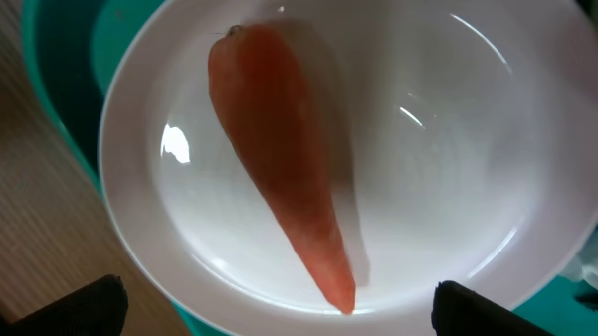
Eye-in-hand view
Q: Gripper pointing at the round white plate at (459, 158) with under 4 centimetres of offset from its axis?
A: no
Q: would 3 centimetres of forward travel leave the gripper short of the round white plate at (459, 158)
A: yes
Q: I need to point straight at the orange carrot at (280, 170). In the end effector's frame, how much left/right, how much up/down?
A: right 1 millimetre; up 25 millimetres
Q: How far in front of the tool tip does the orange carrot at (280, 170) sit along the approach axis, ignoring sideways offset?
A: about 34 millimetres
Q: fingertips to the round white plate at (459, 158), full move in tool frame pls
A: right 73 millimetres; up 23 millimetres; forward 50 millimetres
